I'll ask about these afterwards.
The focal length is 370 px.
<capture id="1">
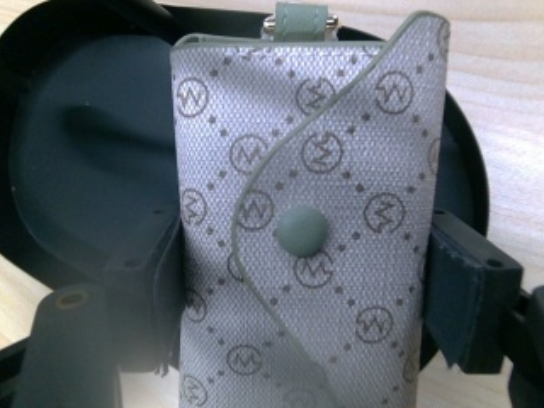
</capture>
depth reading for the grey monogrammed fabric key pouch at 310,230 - 74 millimetres
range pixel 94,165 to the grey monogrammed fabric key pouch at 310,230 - 188 millimetres
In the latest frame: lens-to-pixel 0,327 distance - 248 millimetres
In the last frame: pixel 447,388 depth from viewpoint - 144 millimetres
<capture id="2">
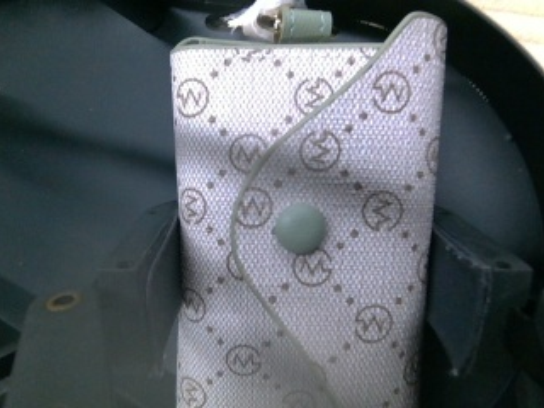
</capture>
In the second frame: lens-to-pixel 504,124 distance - 97 millimetres
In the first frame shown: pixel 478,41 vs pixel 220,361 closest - pixel 220,361
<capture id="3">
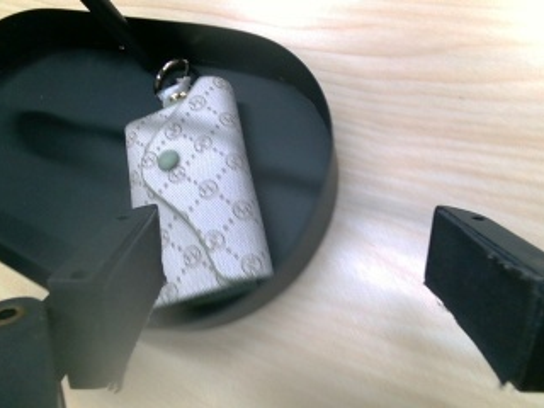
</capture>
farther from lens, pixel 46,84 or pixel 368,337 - pixel 46,84
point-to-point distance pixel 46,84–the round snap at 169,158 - 159 millimetres
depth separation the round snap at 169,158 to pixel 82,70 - 83 millimetres
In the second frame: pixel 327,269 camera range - 77 millimetres
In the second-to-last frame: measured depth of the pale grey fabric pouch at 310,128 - 73 millimetres
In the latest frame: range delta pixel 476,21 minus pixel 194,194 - 28 millimetres
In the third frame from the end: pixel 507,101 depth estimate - 141 millimetres
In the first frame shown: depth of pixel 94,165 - 220 millimetres
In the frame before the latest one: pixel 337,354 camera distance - 80 millimetres
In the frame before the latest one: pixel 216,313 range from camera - 81 millimetres
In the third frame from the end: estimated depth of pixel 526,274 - 136 millimetres
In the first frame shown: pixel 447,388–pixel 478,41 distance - 135 millimetres
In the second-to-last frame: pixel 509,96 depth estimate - 88 millimetres
